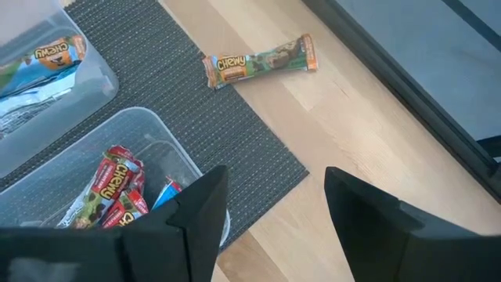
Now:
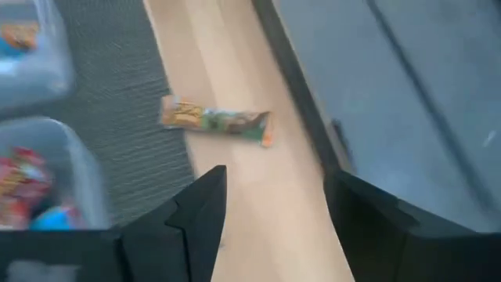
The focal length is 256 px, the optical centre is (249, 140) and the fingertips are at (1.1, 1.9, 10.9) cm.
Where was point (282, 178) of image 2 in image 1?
[339, 93]
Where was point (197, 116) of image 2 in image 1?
[242, 64]
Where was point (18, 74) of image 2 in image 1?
[76, 88]
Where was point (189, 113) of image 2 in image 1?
[232, 65]
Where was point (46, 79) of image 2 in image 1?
[98, 85]
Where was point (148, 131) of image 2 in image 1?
[201, 98]
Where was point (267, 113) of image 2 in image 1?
[302, 38]
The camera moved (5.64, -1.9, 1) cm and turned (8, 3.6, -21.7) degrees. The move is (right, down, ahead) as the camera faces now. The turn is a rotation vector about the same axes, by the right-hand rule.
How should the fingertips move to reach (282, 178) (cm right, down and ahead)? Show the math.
In image 1: (339, 93)
Lens distortion: small
Without the rotation = (339, 93) rotated by (-8, -3.6, 21.7) degrees = (325, 161)
Shift in x = 325 - 282 = 43 px
Pixels from centre = 325 - 249 = 76 px
Depth = (focal length * move right - pixels from centre * move ahead) / shift = (256 * 5.64 - 76 * 1) / 43 = (1443.84 - 76) / 43 = 1367.84 / 43 = 31.8 cm
Right of the camera = (x - centre x) * depth / focal length = (282 - 249) * 31.8 / 256 = 4.1 cm
Down from the camera = (y - centre y) * depth / focal length = (178 - 140) * 31.8 / 256 = 4.7 cm
Offset = (right, down, depth) - fingertips = (4.1, 4.7, 31.8) - (1.1, 1.9, 10.9) = (3.0, 2.8, 20.9) cm
Is that point where the fingertips would close? no
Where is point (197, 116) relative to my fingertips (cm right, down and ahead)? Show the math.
In image 1: (242, 64)
Lens distortion: small
Without the rotation = (242, 64) rotated by (-8, -3.6, 21.7) degrees = (248, 100)
Shift in x = 248 - 197 = 51 px
Pixels from centre = 248 - 249 = -1 px
Depth = (focal length * move right - pixels from centre * move ahead) / shift = (256 * 5.64 - (-1) * 1) / 51 = (1443.84 - (-1)) / 51 = 1444.84 / 51 = 28.3 cm
Right of the camera = (x - centre x) * depth / focal length = (197 - 249) * 28.3 / 256 = -5.7 cm
Down from the camera = (y - centre y) * depth / focal length = (116 - 140) * 28.3 / 256 = -2.7 cm
Offset = (right, down, depth) - fingertips = (-5.7, -2.7, 28.3) - (1.1, 1.9, 10.9) = (-6.8, -4.6, 17.4) cm
Is that point where the fingertips would close? no
